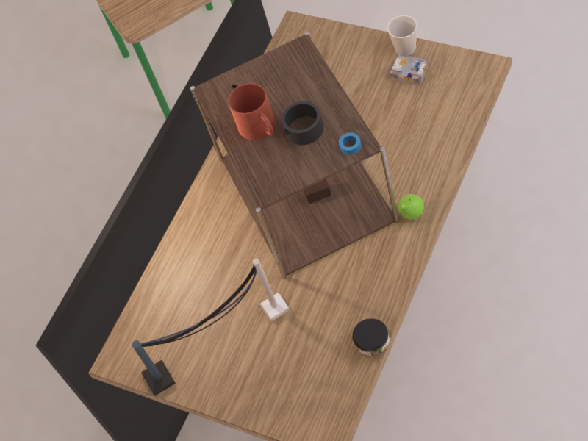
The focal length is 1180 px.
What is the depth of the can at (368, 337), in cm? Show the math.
Physical span ≈ 8.4 cm
Opposite edges: (353, 342), (388, 331)
Span in the image = sqrt((388 - 353)^2 + (342 - 331)^2) = 37 px
Distance from the camera = focal length * physical span / span in the image = 1180 * 8.4 / 37 = 267.9 cm
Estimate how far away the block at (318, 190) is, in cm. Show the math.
Physical span ≈ 6.3 cm
Opposite edges: (305, 196), (329, 186)
Span in the image = sqrt((329 - 305)^2 + (196 - 186)^2) = 26 px
Distance from the camera = focal length * physical span / span in the image = 1180 * 6.3 / 26 = 285.9 cm
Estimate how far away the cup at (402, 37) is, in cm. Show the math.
Physical span ≈ 10.3 cm
Opposite edges: (402, 15), (402, 54)
Span in the image = 54 - 15 = 39 px
Distance from the camera = focal length * physical span / span in the image = 1180 * 10.3 / 39 = 311.6 cm
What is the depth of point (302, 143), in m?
2.740
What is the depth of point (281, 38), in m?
3.352
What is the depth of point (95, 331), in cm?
304.6
